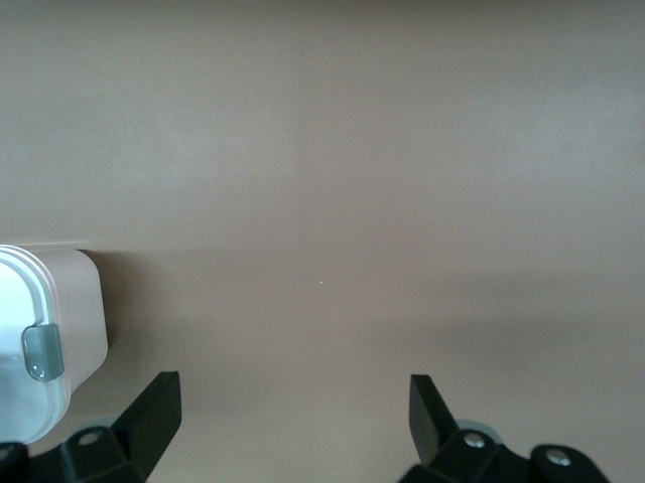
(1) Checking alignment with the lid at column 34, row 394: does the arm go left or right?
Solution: Left.
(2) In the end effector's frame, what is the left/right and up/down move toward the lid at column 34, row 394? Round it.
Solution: 32 cm left and 15 cm down.
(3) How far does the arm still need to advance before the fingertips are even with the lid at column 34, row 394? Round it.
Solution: About 27 cm.
